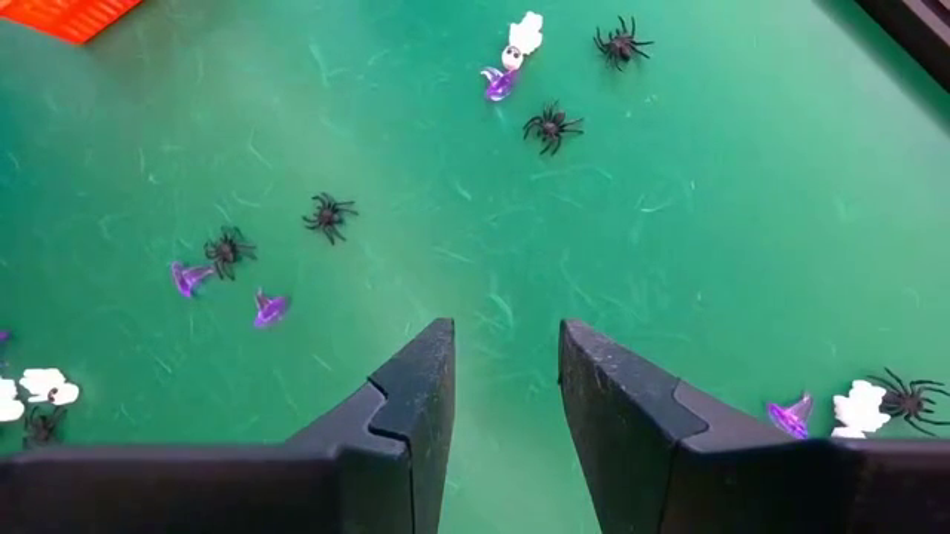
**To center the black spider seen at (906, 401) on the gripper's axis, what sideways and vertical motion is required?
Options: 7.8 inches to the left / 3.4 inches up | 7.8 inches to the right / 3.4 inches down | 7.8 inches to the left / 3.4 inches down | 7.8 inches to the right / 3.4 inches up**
7.8 inches to the right / 3.4 inches down

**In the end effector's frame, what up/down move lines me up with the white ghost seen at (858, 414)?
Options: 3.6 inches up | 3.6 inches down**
3.6 inches down

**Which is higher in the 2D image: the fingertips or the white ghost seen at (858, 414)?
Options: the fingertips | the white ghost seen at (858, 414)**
the fingertips

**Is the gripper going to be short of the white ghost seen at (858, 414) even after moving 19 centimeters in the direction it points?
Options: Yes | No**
No

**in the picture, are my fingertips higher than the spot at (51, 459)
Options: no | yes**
yes

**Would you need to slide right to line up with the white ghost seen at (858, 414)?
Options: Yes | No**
Yes

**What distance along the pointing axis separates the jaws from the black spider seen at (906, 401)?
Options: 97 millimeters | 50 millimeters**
97 millimeters

